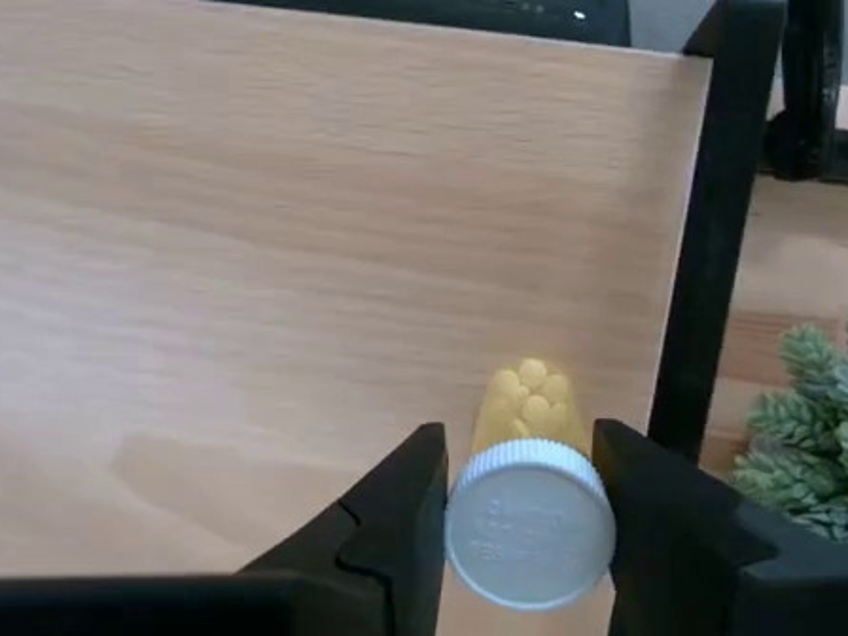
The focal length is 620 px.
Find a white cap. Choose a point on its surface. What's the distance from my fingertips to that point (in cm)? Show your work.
Where the fingertips would meet: at (528, 445), depth ≈ 10.9 cm
White cap: at (529, 523), depth ≈ 8.9 cm
Forward = object depth − fingertip depth = 8.9 − 10.9 = -2.0 cm
Right of the fingertips ≈ -0.2 cm
Down from the fingertips ≈ 0.8 cm
Straight-line distance = √(forward² + right² + down²) = √((-2.0)² + (-0.2)² + 0.8²) = 2.2 cm
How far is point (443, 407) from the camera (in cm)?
15.7
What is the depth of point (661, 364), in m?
0.120
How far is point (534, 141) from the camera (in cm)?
14.8
